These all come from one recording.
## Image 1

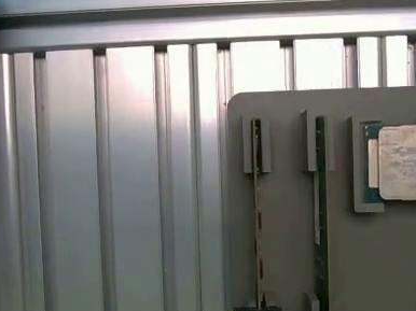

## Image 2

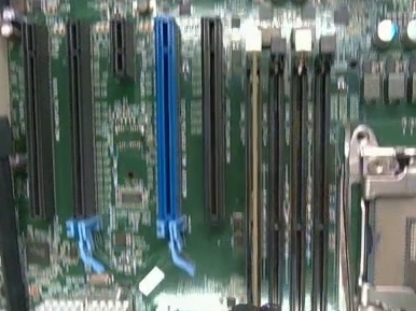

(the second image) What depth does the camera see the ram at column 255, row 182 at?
Depth: 194 mm.
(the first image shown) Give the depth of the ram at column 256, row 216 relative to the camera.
About 257 mm from the camera.
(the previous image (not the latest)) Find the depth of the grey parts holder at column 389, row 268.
Looks like 253 mm.
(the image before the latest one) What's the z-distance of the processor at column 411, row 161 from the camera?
Depth: 241 mm.
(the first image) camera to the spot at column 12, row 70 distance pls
It's about 285 mm away.
